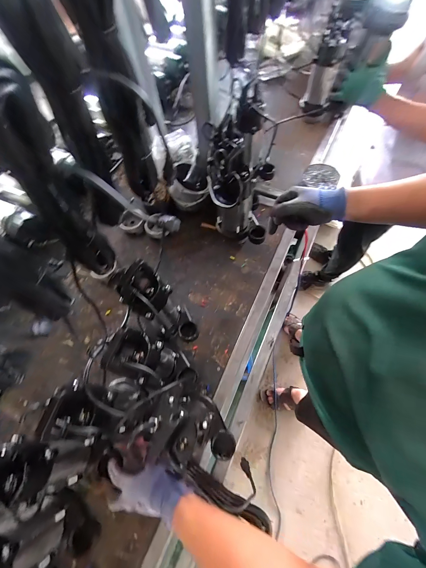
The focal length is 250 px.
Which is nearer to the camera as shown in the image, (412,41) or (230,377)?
(412,41)

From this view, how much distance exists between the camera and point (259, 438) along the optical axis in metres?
1.25

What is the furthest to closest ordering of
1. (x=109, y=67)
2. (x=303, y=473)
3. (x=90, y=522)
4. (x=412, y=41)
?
(x=303, y=473) > (x=412, y=41) > (x=90, y=522) > (x=109, y=67)

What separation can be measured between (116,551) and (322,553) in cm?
102.2

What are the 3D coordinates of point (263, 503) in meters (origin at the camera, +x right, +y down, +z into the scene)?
(0.232, 1.006, 1.128)

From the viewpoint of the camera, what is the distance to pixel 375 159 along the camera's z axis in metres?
0.94

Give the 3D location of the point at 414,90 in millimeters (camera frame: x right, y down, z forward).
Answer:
(596, -572, 728)

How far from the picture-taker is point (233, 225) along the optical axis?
0.80 metres

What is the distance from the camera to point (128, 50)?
0.67 metres

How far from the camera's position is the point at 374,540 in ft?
3.46

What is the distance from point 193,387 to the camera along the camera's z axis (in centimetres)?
60.1

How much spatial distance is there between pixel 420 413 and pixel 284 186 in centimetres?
90.0

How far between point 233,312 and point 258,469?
0.94 m

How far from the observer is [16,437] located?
1.453 ft

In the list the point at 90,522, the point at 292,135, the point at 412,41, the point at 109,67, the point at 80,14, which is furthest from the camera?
the point at 292,135

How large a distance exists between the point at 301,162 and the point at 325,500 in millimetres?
1524

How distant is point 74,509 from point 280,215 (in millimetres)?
753

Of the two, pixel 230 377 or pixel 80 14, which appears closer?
pixel 80 14

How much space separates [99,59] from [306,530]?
1.67 meters

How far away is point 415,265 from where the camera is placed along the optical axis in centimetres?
30.4

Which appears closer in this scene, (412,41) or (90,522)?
(90,522)

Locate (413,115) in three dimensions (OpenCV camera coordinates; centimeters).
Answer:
(53.0, -44.6, 65.0)

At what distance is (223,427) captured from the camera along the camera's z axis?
565mm
